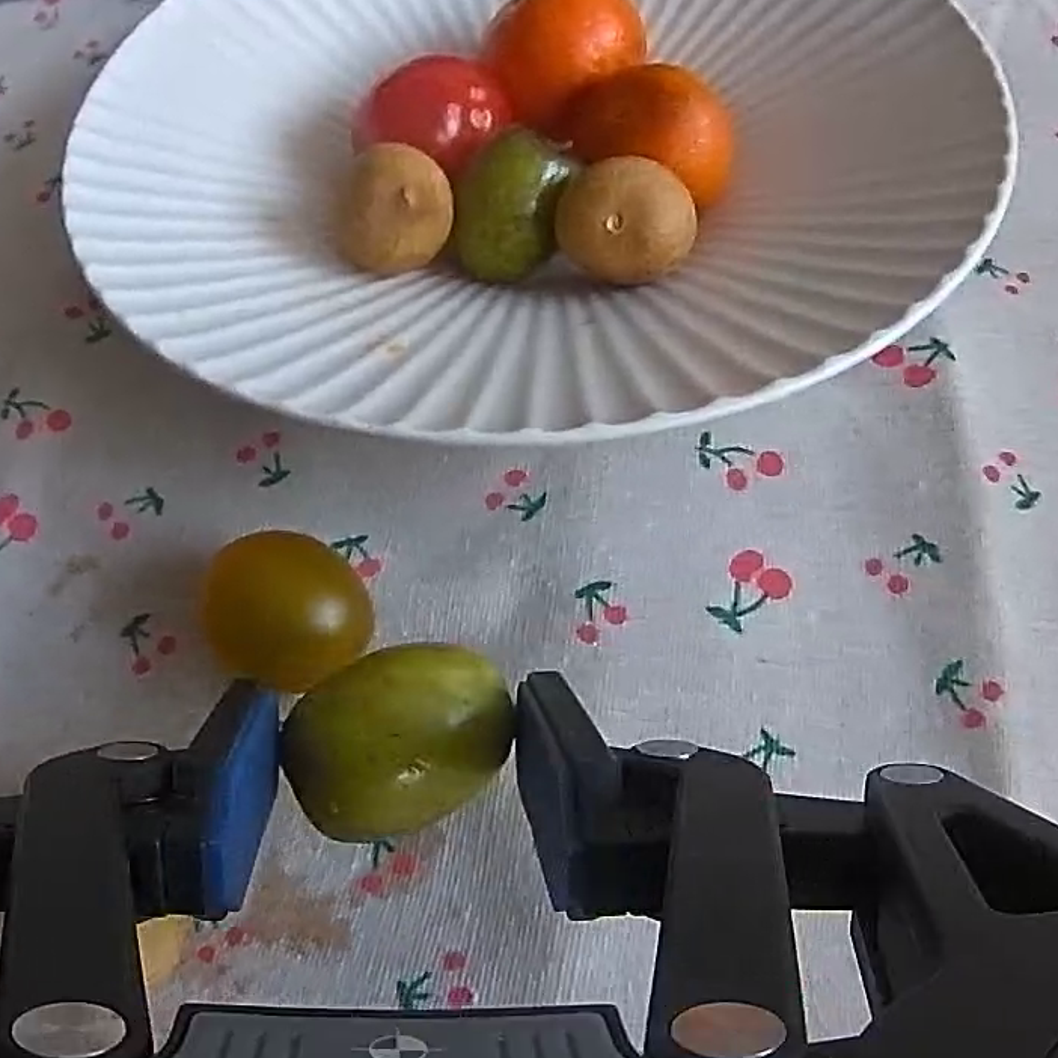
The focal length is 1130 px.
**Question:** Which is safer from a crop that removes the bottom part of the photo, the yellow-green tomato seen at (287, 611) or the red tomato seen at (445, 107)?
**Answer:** The red tomato.

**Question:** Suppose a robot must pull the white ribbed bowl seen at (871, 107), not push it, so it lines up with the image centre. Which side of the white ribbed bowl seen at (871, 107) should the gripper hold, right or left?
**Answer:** Left.

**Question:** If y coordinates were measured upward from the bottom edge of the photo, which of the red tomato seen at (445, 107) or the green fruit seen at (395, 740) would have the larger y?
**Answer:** The red tomato.

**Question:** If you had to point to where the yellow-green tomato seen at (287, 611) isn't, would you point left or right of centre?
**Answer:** Right.

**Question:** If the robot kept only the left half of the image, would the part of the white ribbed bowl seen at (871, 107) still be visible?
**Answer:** No.

